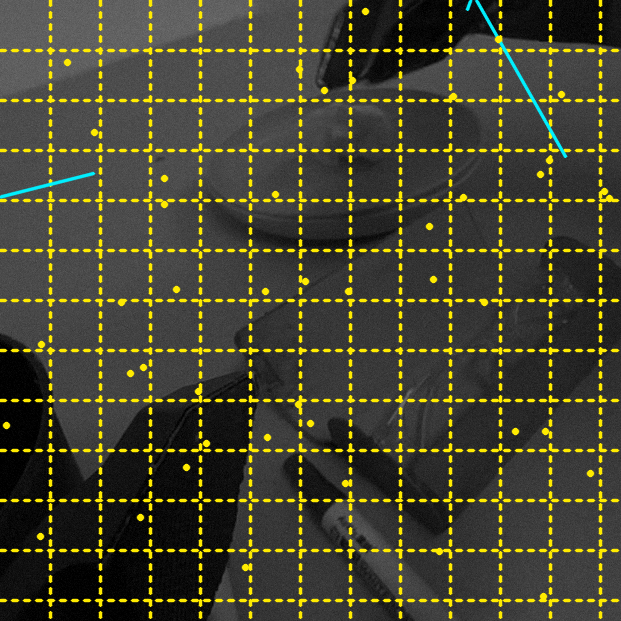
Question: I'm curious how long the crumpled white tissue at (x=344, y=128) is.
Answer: Approx. 5.3 cm.

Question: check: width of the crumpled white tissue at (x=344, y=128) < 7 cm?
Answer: Yes.

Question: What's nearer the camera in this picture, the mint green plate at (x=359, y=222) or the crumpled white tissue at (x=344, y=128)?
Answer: The mint green plate.

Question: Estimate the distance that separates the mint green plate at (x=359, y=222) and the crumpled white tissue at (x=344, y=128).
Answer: Approx. 10.1 cm.

